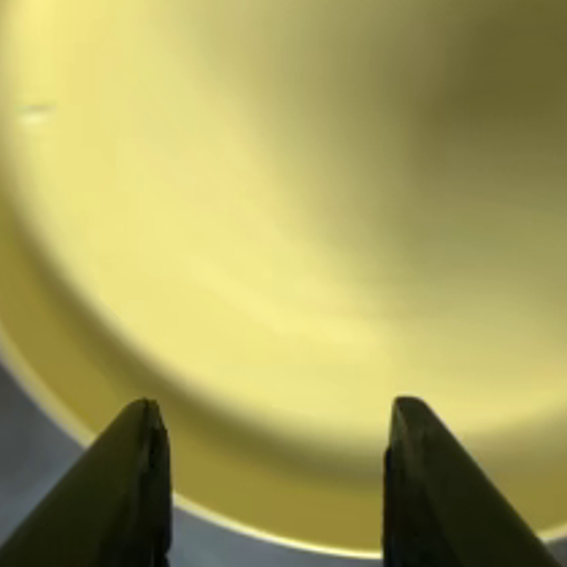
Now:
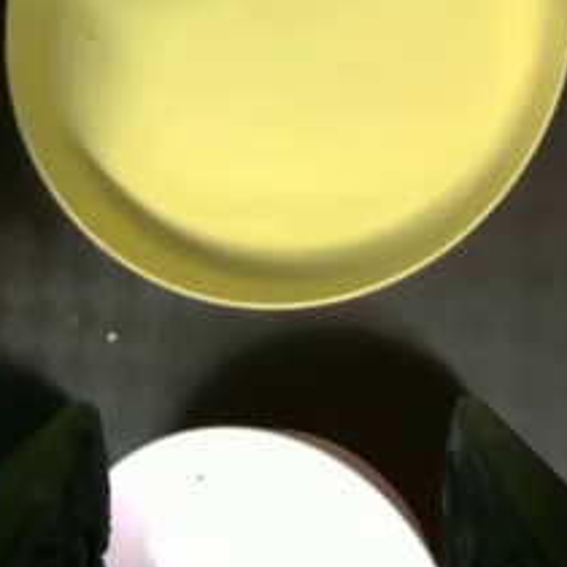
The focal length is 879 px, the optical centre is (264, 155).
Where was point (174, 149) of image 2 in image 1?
[258, 380]
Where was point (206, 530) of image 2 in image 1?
out of view
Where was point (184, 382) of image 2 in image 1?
out of view
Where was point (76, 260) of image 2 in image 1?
hidden
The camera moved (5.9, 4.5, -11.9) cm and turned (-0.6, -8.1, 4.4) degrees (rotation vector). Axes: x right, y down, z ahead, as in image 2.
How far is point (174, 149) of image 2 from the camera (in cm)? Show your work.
Same point in image 1: (258, 380)
Lens distortion: small
With the camera's turn undone = (258, 380) rotated by (0.6, 8.1, -4.4) degrees = (400, 368)
Shift in x = 400 − 174 = 226 px
Pixels from centre = 400 − 264 = 136 px
Depth = (focal length × move right − pixels from centre × move ahead) ÷ shift = (879 × 5.9 − 136 × (-11.9)) ÷ 226 = (5186.1 − (-1618.4)) ÷ 226 = 6804.5 ÷ 226 = 30.1 cm
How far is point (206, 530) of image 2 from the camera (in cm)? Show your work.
Same point in image 1: out of view, so can't triangulate
Estimated depth ≈ 27.7 cm
